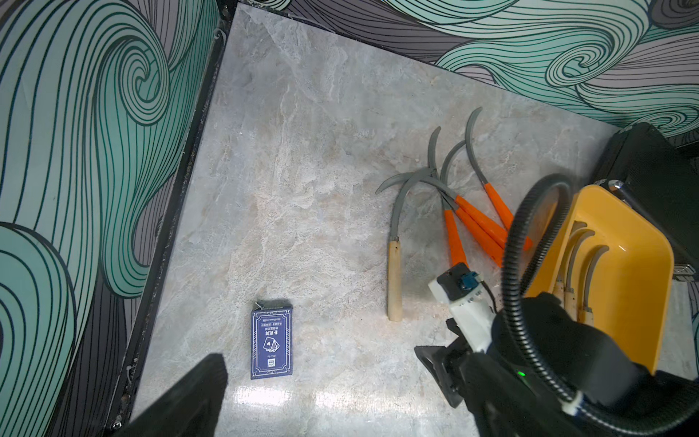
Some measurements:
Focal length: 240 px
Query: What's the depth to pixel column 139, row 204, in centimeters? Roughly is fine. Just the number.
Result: 36
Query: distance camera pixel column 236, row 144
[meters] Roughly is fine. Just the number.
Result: 0.42
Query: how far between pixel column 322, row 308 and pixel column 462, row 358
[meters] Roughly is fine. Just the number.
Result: 0.22
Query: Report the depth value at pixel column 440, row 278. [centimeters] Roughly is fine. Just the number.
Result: 29
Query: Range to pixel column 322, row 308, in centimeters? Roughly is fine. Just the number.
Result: 41
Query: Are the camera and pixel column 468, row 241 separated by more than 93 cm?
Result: no
